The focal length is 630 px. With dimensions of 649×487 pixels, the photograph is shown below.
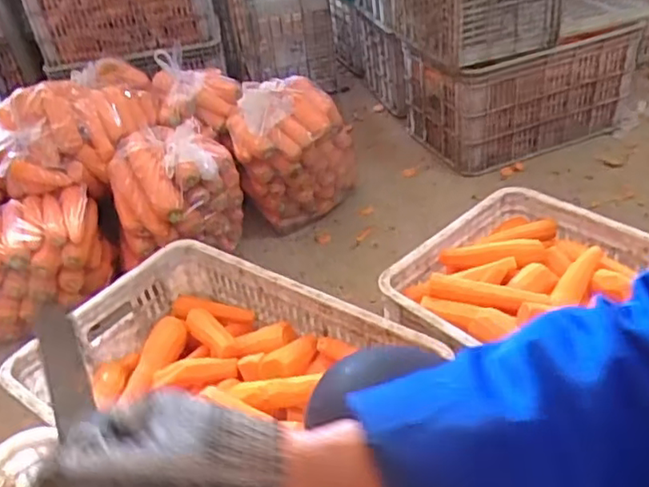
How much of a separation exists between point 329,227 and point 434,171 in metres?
0.45

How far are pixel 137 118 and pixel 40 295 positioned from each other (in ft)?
1.71

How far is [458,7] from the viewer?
1366 mm

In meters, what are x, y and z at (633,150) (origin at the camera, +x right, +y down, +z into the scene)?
(0.790, -0.237, 1.609)

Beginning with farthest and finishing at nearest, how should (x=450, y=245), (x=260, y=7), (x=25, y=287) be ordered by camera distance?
(x=260, y=7) > (x=25, y=287) > (x=450, y=245)

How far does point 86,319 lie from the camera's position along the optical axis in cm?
94.6

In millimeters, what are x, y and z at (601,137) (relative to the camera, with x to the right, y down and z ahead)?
(734, -281, 1666)

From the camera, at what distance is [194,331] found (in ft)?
3.20

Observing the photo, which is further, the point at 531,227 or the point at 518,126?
the point at 518,126

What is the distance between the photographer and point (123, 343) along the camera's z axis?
1.00m

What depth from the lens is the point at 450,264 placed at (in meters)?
0.95

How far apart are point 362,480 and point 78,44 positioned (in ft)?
6.67

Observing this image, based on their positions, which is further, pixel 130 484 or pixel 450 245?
pixel 450 245

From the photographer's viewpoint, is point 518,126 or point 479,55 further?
point 518,126

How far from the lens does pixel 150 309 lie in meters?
1.03

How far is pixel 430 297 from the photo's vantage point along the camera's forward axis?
2.823ft

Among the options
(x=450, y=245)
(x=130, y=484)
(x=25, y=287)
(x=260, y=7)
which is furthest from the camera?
(x=260, y=7)

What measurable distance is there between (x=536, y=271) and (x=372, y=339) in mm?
255

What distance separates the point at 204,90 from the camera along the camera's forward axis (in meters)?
1.58

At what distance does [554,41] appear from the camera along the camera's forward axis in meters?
1.50

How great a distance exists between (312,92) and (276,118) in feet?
0.51

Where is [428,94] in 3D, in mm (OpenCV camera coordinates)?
(283, -406, 1706)

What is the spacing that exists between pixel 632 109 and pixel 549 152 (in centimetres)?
28.9
